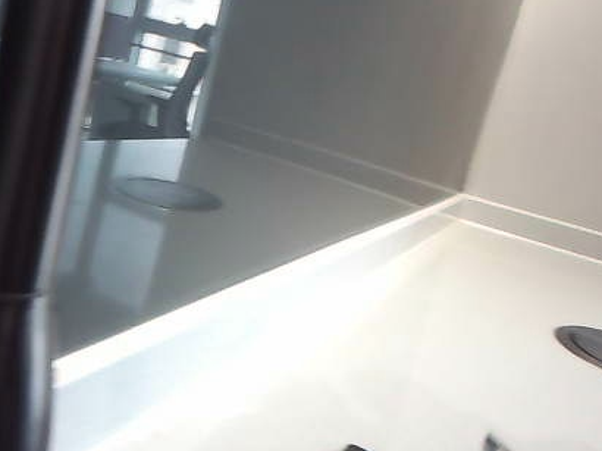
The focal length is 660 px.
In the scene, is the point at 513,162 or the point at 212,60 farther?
the point at 513,162

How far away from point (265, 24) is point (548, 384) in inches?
16.18

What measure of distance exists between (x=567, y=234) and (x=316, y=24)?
0.92 metres

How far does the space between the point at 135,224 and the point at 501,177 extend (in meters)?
1.06

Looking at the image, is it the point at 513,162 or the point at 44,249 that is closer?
the point at 44,249

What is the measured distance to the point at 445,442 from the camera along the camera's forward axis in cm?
46.5

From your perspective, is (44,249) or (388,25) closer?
(44,249)

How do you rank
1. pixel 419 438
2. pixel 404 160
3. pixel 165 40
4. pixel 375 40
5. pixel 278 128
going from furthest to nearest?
1. pixel 404 160
2. pixel 375 40
3. pixel 278 128
4. pixel 419 438
5. pixel 165 40

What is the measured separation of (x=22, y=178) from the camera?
0.537 feet

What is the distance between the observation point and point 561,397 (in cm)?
59.8

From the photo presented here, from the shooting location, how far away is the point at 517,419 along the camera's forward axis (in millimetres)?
531

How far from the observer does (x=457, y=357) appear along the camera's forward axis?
62.9 cm

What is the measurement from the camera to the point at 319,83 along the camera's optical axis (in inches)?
22.24

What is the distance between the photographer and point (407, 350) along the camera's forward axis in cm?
61.7

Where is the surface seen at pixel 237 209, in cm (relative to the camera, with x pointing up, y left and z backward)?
(1.2, 4.8, -49.5)

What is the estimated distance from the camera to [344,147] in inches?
25.97

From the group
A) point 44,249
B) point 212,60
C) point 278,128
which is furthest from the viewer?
point 278,128

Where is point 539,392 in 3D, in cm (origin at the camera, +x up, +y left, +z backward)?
(-14.5, -20.6, -59.3)

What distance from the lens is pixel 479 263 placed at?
3.463ft

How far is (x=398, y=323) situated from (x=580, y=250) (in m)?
0.73

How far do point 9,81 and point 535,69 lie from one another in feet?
4.09

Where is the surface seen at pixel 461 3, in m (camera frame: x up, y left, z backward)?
(0.297, -0.215, -0.888)

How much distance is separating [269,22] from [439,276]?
1.792ft
